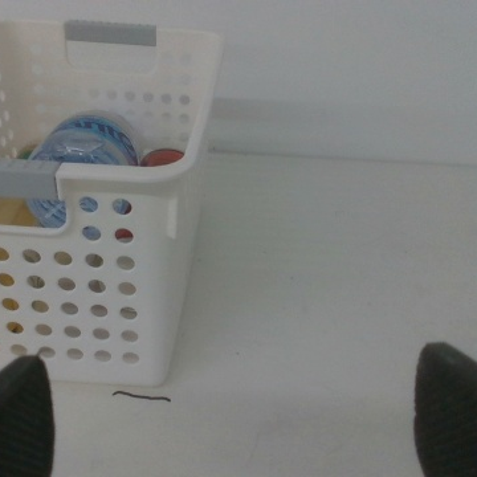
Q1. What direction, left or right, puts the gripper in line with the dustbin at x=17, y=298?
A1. Left, judging by the image.

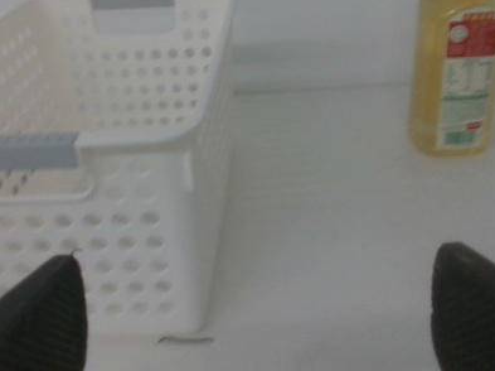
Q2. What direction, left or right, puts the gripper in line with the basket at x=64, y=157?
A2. Left, judging by the image.

